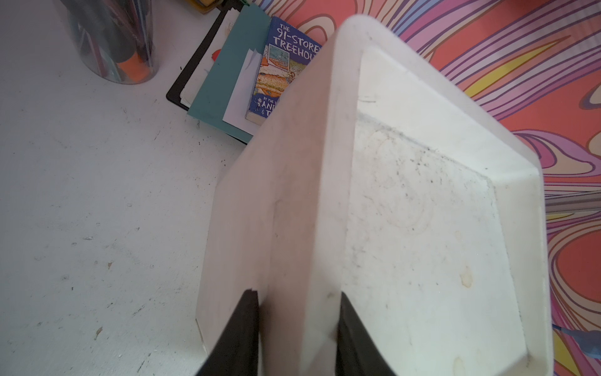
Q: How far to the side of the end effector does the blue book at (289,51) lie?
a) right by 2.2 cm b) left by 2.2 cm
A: b
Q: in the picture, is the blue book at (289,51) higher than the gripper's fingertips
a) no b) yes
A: b
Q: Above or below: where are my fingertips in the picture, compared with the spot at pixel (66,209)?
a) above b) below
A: b
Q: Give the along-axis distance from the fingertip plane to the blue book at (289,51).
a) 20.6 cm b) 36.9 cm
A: b
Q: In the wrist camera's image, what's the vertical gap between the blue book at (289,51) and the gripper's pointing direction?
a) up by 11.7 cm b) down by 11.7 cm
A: a
